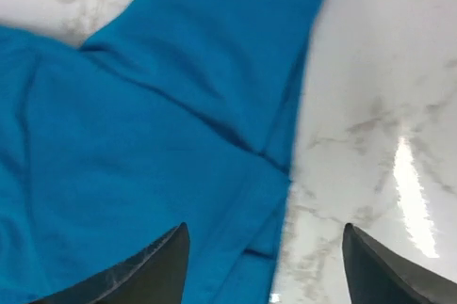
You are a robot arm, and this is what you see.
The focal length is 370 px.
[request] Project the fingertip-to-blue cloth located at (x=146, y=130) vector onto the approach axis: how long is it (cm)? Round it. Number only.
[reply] 9
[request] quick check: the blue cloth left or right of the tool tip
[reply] left
